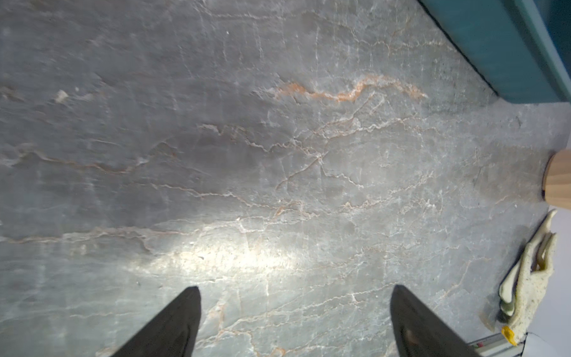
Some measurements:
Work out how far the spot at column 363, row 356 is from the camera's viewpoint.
24.4 cm from the camera.

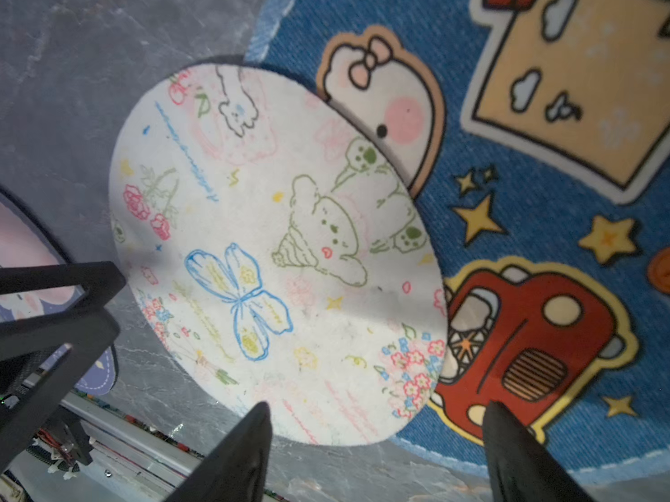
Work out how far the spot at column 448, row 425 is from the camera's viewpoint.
11.8 cm from the camera.

